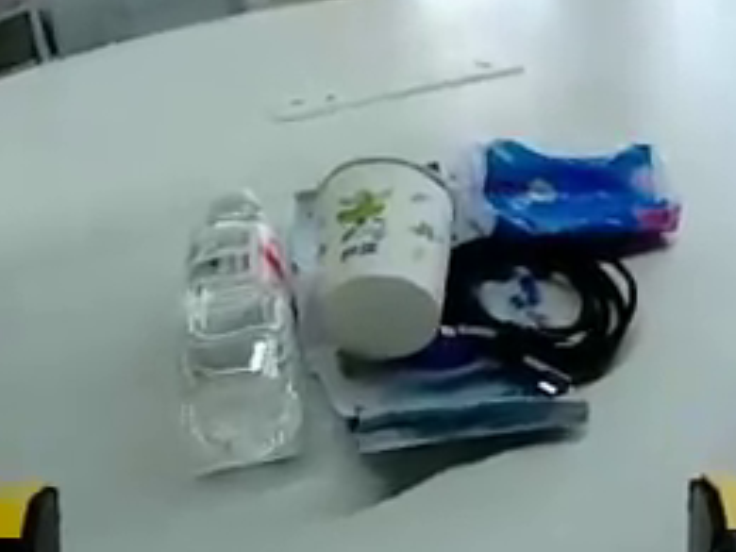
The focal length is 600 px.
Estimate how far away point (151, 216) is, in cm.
43.6
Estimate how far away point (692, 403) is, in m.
0.243
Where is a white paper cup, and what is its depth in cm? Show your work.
Pixel: (383, 208)
Opposite edges: (384, 159), (384, 358)
Apparent size = 358 - 159 = 199 px
Actual size: about 9.6 cm
Depth = focal length * actual size / apparent size = 600 * 9.6 / 199 = 28.9 cm
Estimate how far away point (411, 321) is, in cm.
25.7
